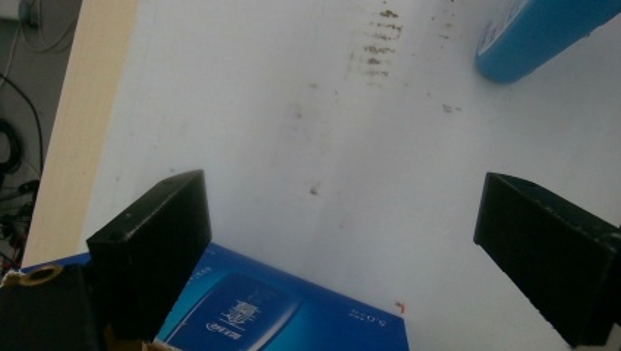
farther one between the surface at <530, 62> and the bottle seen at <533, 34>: The surface at <530, 62>
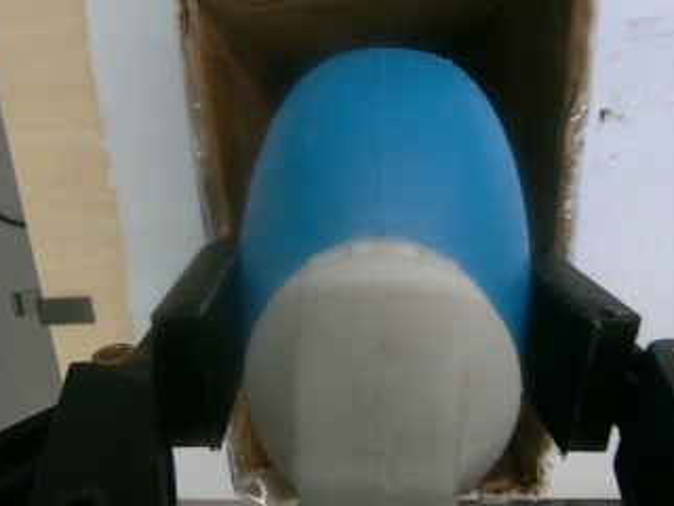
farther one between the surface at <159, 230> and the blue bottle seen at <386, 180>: The surface at <159, 230>
